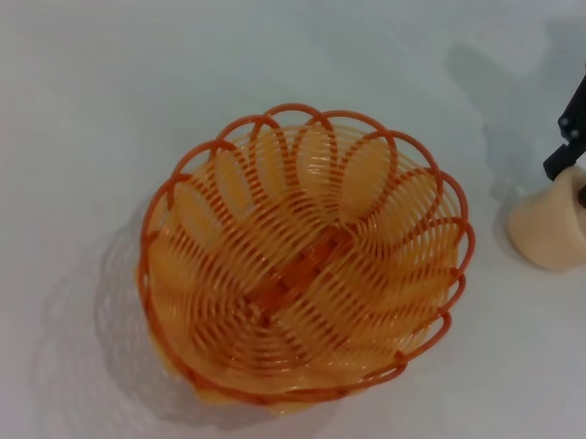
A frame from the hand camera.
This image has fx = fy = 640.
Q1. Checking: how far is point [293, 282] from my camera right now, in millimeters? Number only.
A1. 303

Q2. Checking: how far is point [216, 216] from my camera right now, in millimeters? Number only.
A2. 300

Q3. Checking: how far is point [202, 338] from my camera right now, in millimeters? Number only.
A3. 272

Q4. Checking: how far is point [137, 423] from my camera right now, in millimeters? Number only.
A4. 257

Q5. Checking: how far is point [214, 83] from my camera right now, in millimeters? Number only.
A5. 384

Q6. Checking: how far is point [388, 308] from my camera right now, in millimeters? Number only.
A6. 304

